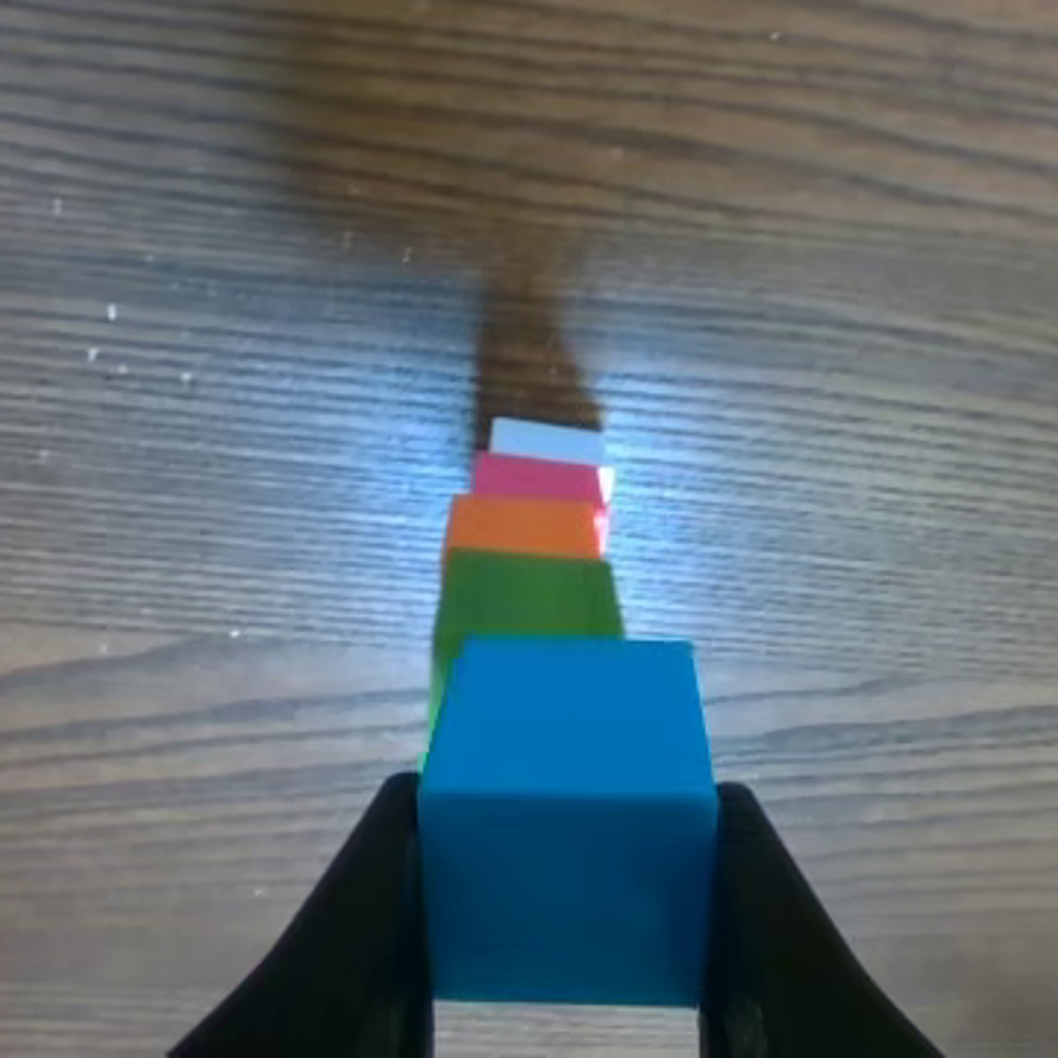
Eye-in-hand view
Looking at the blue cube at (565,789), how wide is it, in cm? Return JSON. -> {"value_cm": 2.6}
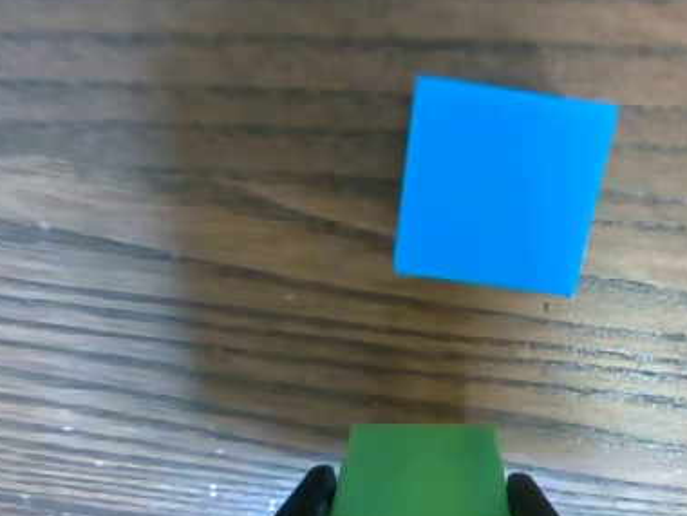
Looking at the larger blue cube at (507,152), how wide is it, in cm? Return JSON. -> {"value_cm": 2.6}
